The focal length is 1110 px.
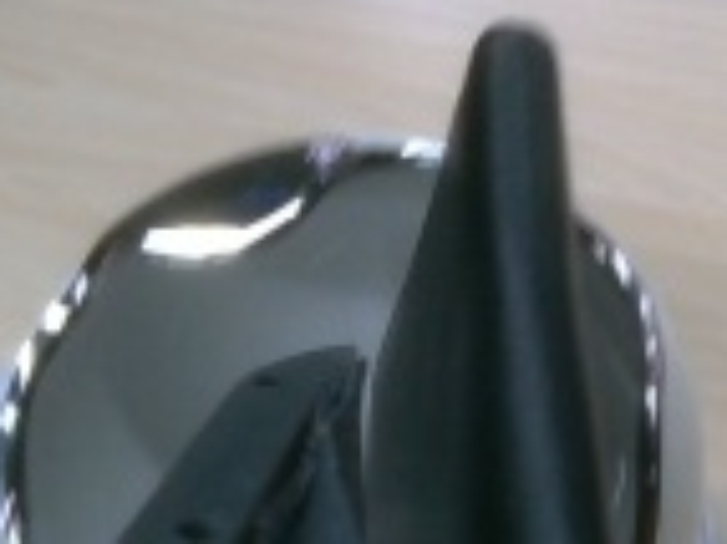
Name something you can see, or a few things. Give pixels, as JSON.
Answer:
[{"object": "black case", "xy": [485, 373]}]

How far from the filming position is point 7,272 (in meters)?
0.441

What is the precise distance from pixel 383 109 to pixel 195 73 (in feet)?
0.333

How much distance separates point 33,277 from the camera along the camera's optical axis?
43.2cm

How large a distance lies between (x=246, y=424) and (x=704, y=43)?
341 millimetres

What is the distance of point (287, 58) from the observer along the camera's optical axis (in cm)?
47.5

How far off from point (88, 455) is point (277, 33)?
30.1 centimetres

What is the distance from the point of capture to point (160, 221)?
0.736 feet

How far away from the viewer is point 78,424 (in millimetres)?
224

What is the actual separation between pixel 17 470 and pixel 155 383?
3.0 cm

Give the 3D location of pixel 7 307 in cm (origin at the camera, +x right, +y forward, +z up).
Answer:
(-12.6, 42.4, -1.4)

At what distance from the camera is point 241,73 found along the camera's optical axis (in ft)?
1.570

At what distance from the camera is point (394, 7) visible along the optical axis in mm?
475

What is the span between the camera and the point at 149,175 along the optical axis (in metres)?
0.452

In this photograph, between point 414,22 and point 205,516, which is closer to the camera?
point 205,516

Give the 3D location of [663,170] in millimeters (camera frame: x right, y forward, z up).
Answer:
(98, 353, 33)

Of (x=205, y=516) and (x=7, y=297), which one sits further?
(x=7, y=297)
